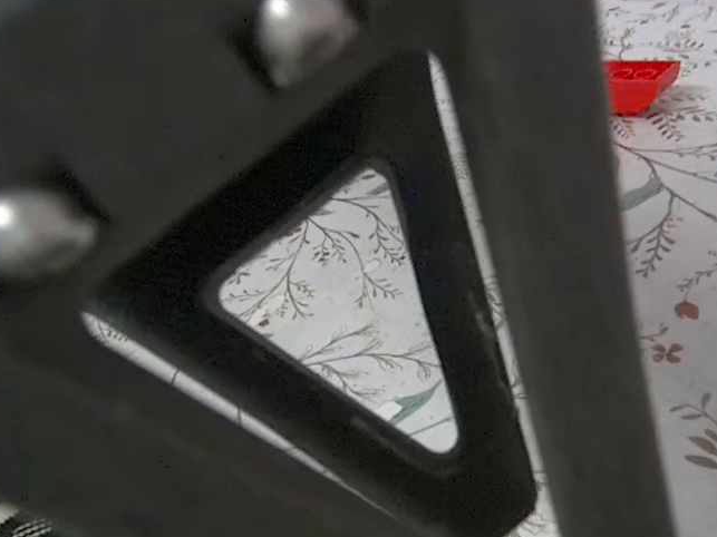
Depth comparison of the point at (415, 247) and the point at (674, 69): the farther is the point at (674, 69).
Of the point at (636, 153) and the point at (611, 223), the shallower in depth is the point at (611, 223).
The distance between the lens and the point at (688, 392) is twenty-five centimetres.
